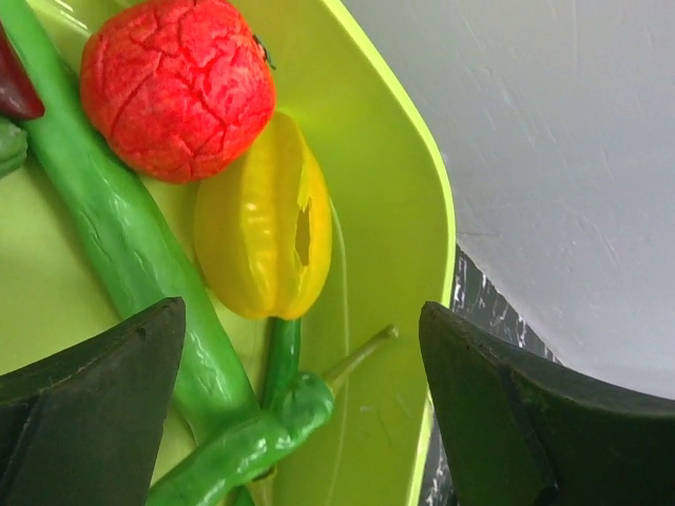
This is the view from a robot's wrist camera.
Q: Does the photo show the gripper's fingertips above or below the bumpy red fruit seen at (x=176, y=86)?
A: below
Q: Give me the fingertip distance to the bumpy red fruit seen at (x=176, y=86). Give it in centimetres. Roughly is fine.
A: roughly 8 cm
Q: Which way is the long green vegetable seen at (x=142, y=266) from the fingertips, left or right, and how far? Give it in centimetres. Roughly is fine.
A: left: 6 cm
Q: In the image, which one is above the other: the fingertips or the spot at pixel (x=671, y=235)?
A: the spot at pixel (x=671, y=235)
